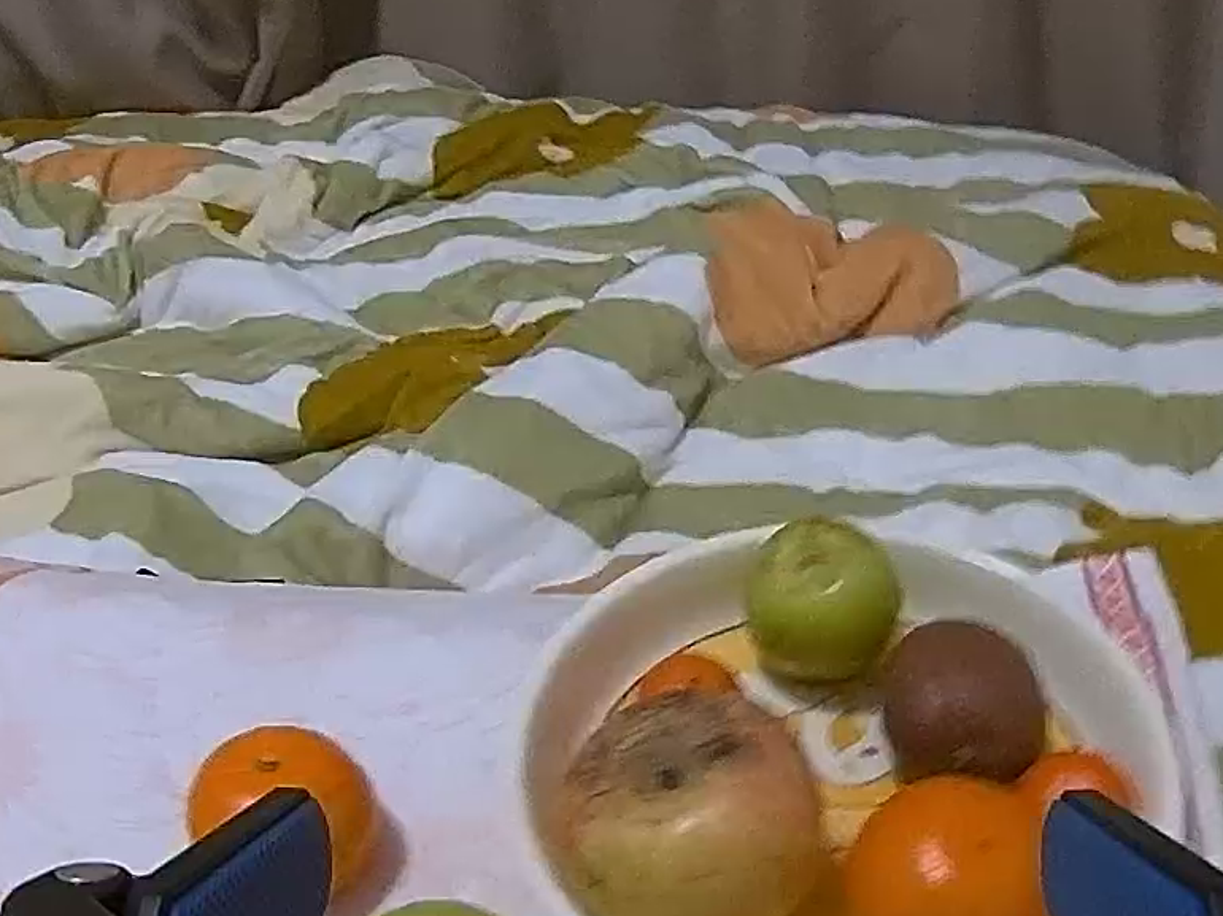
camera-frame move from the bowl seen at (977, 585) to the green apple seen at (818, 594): 0.06m left, 0.00m down and 0.03m back
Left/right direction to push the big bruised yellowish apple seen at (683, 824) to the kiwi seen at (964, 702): right.
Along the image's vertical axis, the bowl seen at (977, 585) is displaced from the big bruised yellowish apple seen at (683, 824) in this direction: up.
